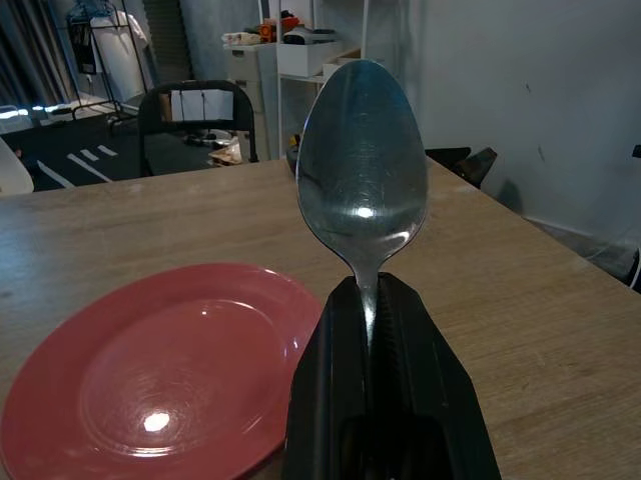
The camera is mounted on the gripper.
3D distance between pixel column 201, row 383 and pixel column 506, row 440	7.6 inches
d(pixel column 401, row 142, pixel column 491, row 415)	8.1 inches
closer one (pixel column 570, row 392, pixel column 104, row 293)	pixel column 570, row 392
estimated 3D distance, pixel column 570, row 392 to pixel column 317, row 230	9.4 inches
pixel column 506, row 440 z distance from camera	9.2 inches
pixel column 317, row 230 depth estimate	4.7 inches
